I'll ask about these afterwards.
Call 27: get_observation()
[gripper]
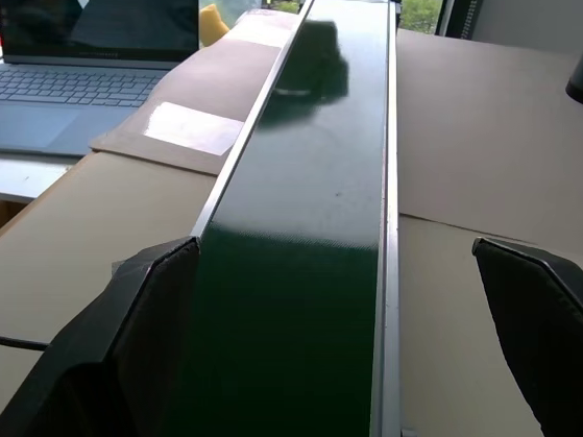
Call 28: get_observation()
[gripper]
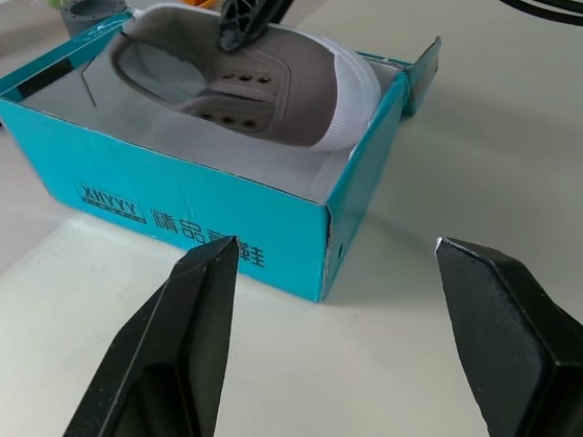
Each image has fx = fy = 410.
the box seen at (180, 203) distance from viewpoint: 20.3 centimetres
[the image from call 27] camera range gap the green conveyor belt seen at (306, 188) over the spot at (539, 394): 12.9 centimetres
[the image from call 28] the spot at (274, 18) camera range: 22.5 centimetres
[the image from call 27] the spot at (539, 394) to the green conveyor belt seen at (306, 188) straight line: 14.3 centimetres
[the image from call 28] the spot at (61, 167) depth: 22.6 centimetres
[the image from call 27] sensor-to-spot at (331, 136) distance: 23.2 centimetres
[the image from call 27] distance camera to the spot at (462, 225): 24.1 centimetres
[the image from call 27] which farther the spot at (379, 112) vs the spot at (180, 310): The spot at (379, 112)
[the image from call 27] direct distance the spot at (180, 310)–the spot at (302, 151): 15.1 centimetres
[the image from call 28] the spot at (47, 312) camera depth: 21.6 centimetres
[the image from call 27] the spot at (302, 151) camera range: 22.3 centimetres
